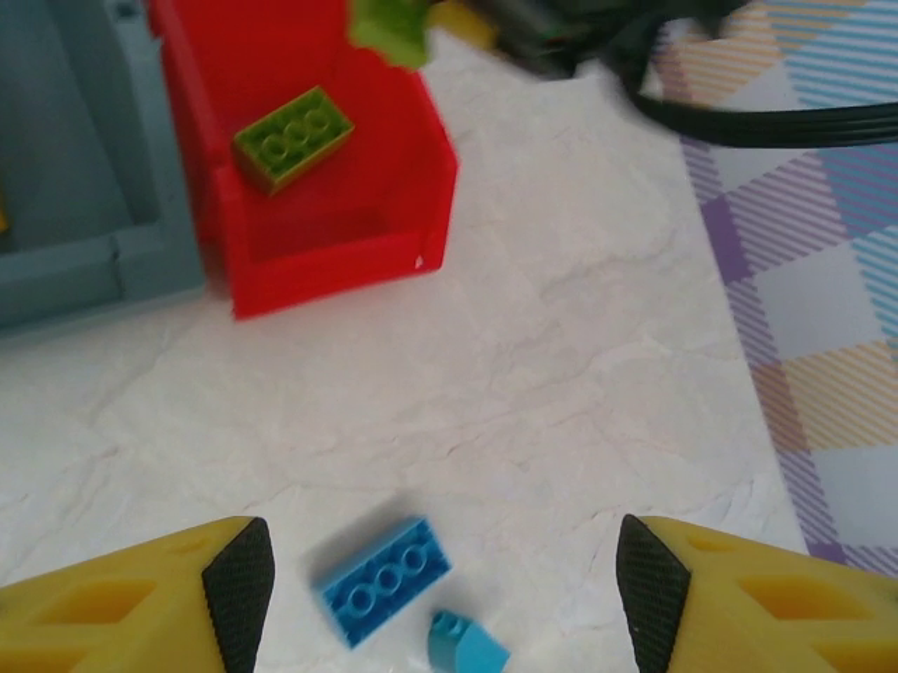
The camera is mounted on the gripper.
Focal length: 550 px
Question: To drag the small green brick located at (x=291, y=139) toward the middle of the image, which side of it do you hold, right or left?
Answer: right

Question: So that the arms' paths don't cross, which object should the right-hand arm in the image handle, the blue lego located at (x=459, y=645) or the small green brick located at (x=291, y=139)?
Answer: the blue lego

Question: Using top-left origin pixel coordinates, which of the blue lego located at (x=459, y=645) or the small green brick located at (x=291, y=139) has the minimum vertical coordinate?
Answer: the small green brick

